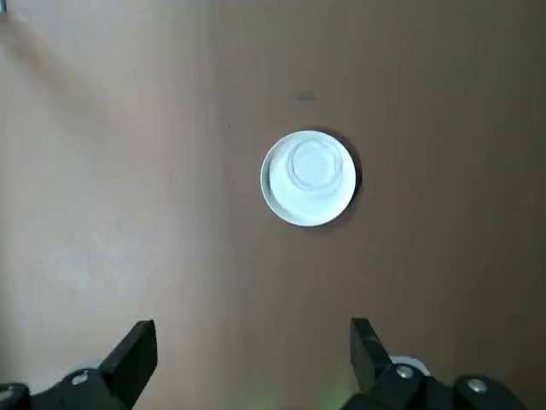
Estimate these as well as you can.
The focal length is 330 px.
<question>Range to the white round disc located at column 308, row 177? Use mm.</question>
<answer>approximately 657 mm</answer>
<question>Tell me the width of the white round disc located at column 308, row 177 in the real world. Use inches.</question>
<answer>approximately 7.3 in</answer>
